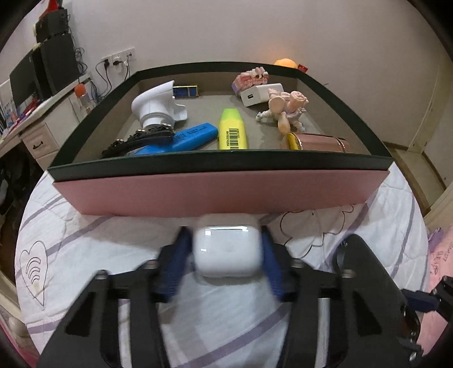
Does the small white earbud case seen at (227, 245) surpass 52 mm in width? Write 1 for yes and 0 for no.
0
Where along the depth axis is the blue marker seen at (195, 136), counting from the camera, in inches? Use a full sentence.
The blue marker seen at (195, 136) appears at a camera distance of 6.4 in.
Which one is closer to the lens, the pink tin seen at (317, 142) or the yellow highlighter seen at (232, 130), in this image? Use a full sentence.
Looking at the pink tin seen at (317, 142) and the yellow highlighter seen at (232, 130), the camera sits closer to the pink tin.
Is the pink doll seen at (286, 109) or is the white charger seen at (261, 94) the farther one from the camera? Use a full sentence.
In terms of distance to the camera, between the pink doll seen at (286, 109) and the white charger seen at (261, 94) the larger belongs to the white charger.
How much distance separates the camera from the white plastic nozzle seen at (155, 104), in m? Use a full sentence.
The white plastic nozzle seen at (155, 104) appears at a camera distance of 0.154 m.
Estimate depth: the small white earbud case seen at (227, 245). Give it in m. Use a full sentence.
The depth of the small white earbud case seen at (227, 245) is 0.096 m.
